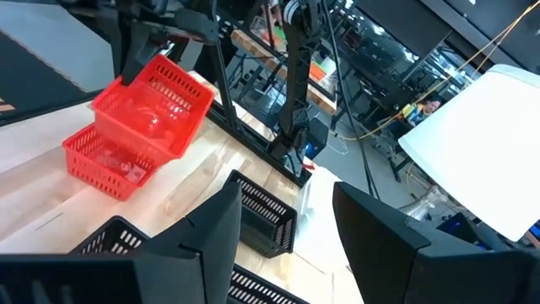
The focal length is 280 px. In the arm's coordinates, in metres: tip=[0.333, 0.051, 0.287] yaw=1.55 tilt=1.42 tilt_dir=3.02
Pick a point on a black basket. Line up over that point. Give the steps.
Black basket: pixel (268, 215)
Going straight down, the gripper lands: below the image
Offset right in the image ≈ 0.167 m
Offset up in the image ≈ 0.320 m
Image right, in the arm's axes = (cos(yaw), sin(yaw)) = (cos(1.55), sin(1.55)) = (0.021, 1.000)
Image up, in the arm's axes = (-sin(yaw), cos(yaw)) = (-1.000, 0.021)
Move = offset right · image right + offset up · image up = 0.167 · (0.021, 1.000) + 0.320 · (-1.000, 0.021) = (-0.316, 0.174) m
Goal = tip + move = (0.333, 0.051) + (-0.316, 0.174) = (0.017, 0.225) m
Distance to move = √((-0.316)² + 0.174²) = 0.361 m
Already lined up (within 0.02 m)? 0.361 ≥ 0.02, so no
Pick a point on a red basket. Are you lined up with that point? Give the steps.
Red basket: pixel (150, 112)
Going straight down, the gripper lands: below the image
Offset right in the image ≈ -0.101 m
Offset up in the image ≈ 0.271 m
Image right, in the arm's axes = (cos(yaw), sin(yaw)) = (cos(1.55), sin(1.55)) = (0.021, 1.000)
Image up, in the arm's axes = (-sin(yaw), cos(yaw)) = (-1.000, 0.021)
Move = offset right · image right + offset up · image up = -0.101 · (0.021, 1.000) + 0.271 · (-1.000, 0.021) = (-0.273, -0.095) m
Goal = tip + move = (0.333, 0.051) + (-0.273, -0.095) = (0.060, -0.044) m
Distance to move = √((-0.273)² + (-0.095)²) = 0.289 m
Lined up (within 0.02 m)? 0.289 ≥ 0.02, so no
